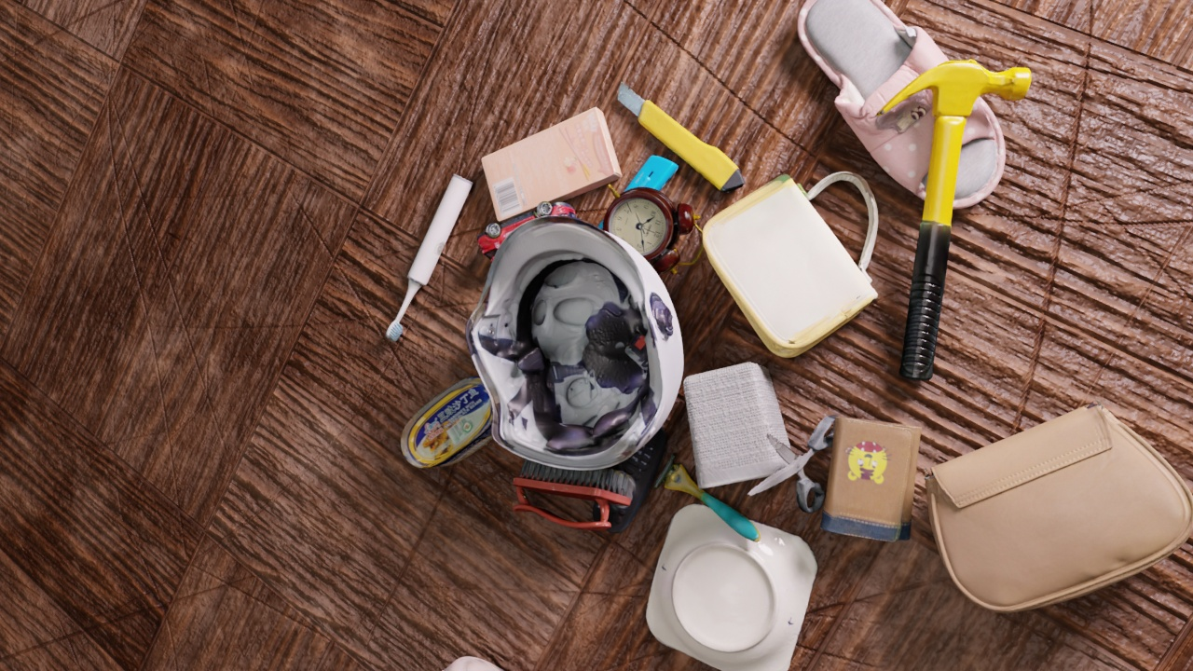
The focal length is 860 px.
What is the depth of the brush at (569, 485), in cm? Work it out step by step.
Opposite edges: (513, 486), (632, 498)
Real size across the view ≈ 13.1 cm
Size in the image = sqrt((632 - 513)^2 + (498 - 486)^2) = 120 px
Distance from the camera = focal length * real size / size in the image = 860 * 13.1 / 120 = 93.9 cm
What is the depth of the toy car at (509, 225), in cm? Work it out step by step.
Opposite edges: (478, 246), (568, 203)
Real size across the view ≈ 11.6 cm
Size in the image = sqrt((568 - 478)^2 + (246 - 203)^2) = 100 px
Distance from the camera = focal length * real size / size in the image = 860 * 11.6 / 100 = 99.8 cm
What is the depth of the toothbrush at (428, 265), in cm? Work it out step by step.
Opposite edges: (464, 177), (389, 339)
Real size across the view ≈ 22.1 cm
Size in the image = sqrt((464 - 389)^2 + (339 - 177)^2) = 179 px
Distance from the camera = focal length * real size / size in the image = 860 * 22.1 / 179 = 106.2 cm
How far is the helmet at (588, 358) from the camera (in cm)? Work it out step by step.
Opposite edges: (573, 219), (573, 471)
Real size across the view ≈ 26.5 cm
Size in the image = 471 - 219 = 252 px
Distance from the camera = focal length * real size / size in the image = 860 * 26.5 / 252 = 90.4 cm
